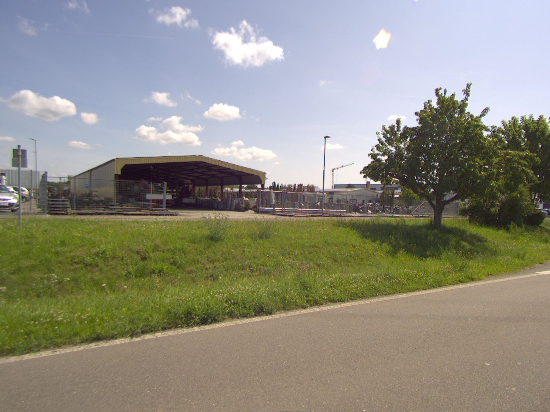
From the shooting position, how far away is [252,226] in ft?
34.9

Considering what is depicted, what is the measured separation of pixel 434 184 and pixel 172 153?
2387cm

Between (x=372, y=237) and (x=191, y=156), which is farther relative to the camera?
(x=191, y=156)

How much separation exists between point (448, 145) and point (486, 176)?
1.76 m

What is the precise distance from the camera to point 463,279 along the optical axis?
7.06 m

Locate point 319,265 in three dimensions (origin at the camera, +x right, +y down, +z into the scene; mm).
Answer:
(1113, 1425, 8368)

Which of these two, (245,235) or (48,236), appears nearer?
(48,236)

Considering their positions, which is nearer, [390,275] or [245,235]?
[390,275]

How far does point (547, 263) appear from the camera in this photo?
9217mm

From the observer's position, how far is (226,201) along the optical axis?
119ft

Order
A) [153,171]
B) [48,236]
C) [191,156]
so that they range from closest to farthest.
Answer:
[48,236] < [191,156] < [153,171]

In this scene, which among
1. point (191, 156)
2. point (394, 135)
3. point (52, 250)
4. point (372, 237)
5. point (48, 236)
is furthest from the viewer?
point (191, 156)

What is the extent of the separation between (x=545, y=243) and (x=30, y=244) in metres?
17.6

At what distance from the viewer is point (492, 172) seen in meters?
11.8

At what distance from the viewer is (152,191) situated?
3093cm

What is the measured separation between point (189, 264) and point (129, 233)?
199cm

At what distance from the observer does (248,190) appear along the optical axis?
7119 cm

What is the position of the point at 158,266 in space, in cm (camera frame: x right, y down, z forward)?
(-243, 123, 717)

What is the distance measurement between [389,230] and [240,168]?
23969mm

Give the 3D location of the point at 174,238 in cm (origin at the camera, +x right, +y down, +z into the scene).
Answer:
(-249, 79, 847)

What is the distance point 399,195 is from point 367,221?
222ft

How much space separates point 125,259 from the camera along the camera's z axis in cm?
720

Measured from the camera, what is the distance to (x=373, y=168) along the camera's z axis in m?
14.0
